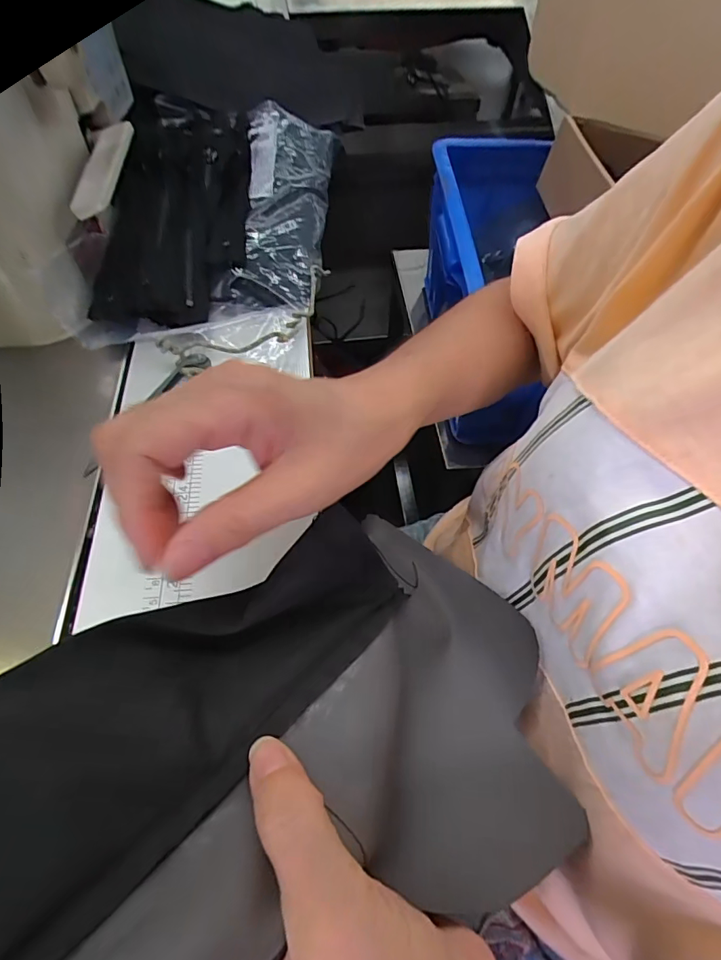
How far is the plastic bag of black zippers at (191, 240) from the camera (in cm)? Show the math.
Edge pixels: (47, 269), (322, 267)
Real size ≈ 21.4 cm
Apparent size = √((322 − 47)² + (269 − 267)²) = 275 px
Focal length ≈ 490 px
Depth = focal length × real size ÷ apparent size = 490 × 21.4 ÷ 275 = 38.1 cm
